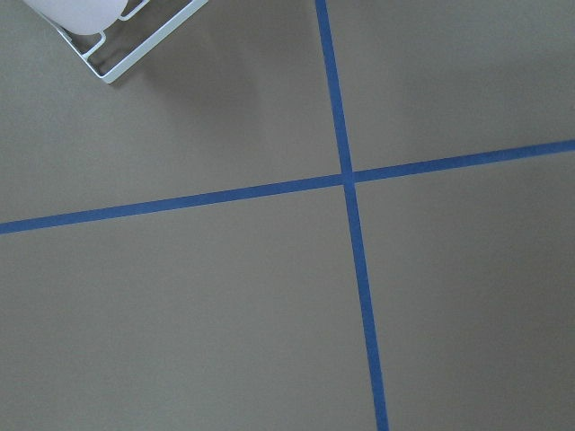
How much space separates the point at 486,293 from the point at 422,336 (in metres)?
0.07

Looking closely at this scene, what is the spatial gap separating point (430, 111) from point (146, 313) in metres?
0.31

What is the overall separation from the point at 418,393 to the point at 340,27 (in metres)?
0.34

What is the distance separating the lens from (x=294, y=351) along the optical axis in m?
0.37

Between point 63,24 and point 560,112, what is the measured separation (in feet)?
1.35

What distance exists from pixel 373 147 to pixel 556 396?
26.8cm

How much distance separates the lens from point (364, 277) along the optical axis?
370mm

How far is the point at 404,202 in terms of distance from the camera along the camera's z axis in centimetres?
37.2

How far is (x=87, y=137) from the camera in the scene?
0.39m

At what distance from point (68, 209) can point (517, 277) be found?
40.7cm

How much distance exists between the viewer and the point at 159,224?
0.38 m

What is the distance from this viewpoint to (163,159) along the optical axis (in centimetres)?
38.4

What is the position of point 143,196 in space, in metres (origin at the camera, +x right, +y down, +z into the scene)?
(-0.132, -0.020, 0.383)

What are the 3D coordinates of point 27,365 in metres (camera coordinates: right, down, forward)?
(-0.238, 0.136, 0.380)

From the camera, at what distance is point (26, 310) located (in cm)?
38.3

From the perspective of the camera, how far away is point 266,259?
1.229 feet

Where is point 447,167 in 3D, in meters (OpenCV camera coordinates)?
(0.142, -0.045, 0.371)

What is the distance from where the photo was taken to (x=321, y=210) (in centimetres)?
37.5
